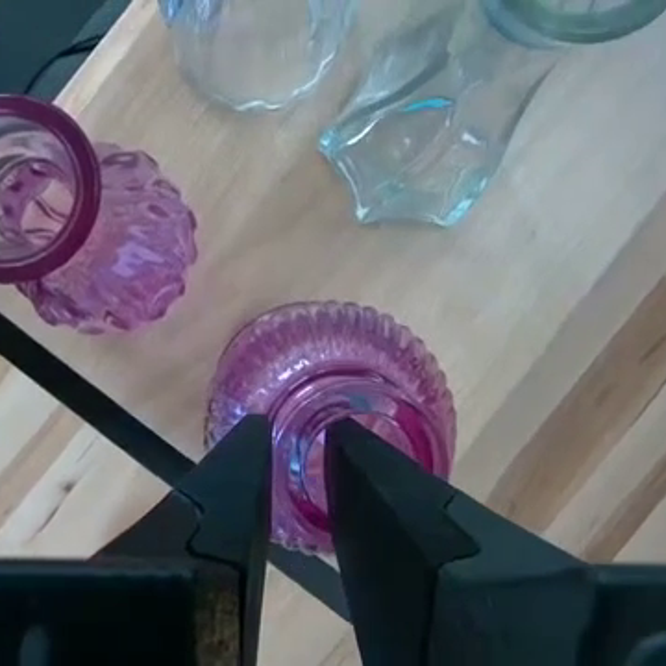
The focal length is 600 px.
the ribbed pink vase located at x=333, y=411 distance from viewpoint - 10.8 cm
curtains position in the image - no curtains in this image
